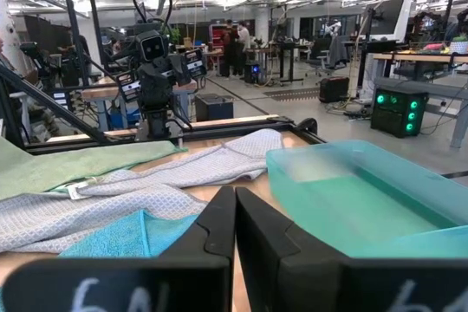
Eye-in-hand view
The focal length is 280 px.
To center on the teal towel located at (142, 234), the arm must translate left.
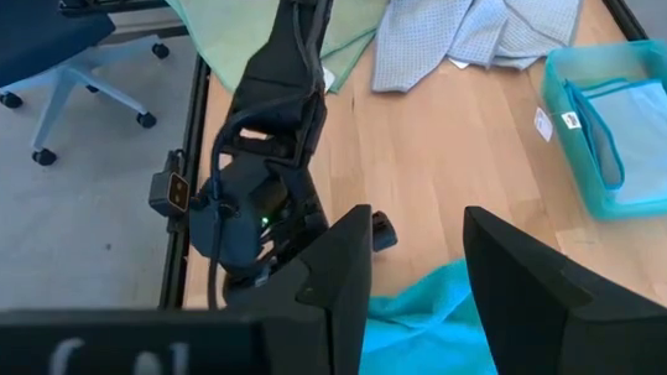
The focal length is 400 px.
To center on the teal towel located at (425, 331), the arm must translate right.
